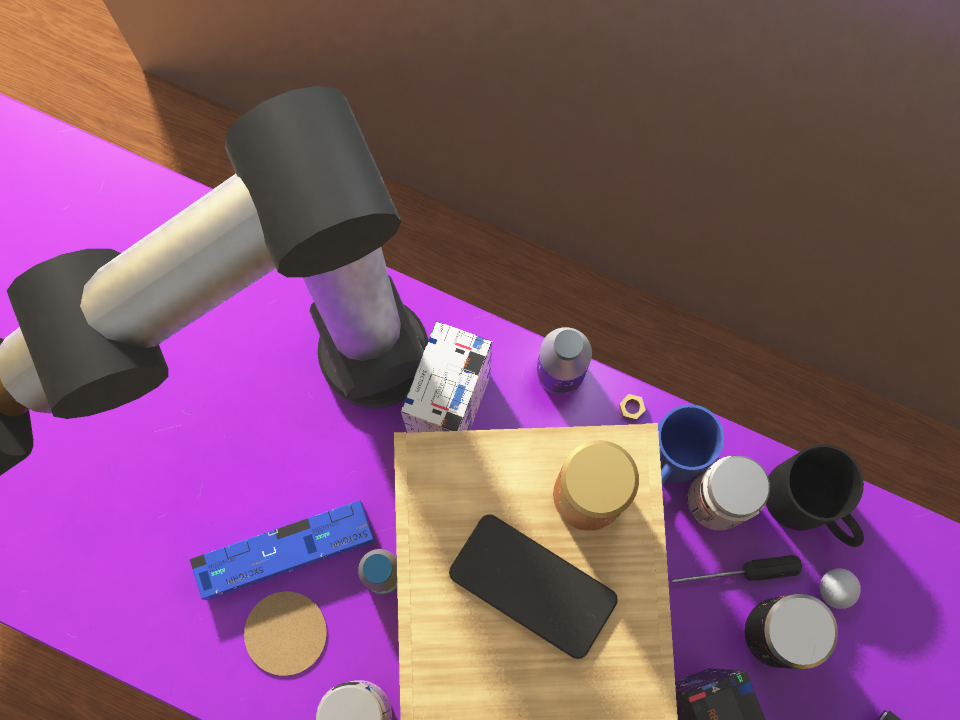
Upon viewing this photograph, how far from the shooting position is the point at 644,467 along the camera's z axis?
1.230 meters

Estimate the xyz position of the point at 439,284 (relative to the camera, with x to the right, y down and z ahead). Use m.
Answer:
(-0.071, -0.133, 2.321)

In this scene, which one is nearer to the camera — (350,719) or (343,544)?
(350,719)

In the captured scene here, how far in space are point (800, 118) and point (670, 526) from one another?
1.580ft

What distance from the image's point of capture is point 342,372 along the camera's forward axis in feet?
4.505

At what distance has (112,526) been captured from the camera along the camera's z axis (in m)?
1.455

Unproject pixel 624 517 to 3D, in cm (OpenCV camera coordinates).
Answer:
(13.4, 14.6, 122.0)

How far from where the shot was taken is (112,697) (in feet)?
7.111

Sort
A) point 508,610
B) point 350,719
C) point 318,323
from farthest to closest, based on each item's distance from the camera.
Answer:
1. point 318,323
2. point 350,719
3. point 508,610

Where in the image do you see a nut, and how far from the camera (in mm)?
(637, 401), 1476 mm

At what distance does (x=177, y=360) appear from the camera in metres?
1.496

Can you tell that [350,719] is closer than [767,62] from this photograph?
Yes

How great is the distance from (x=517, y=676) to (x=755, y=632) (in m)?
0.312

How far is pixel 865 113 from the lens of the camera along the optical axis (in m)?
1.414

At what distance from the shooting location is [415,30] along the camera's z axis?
1.725 m

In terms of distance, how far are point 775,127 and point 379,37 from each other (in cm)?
57.3

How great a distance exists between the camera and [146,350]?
1009 millimetres

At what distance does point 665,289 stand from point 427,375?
1018 mm
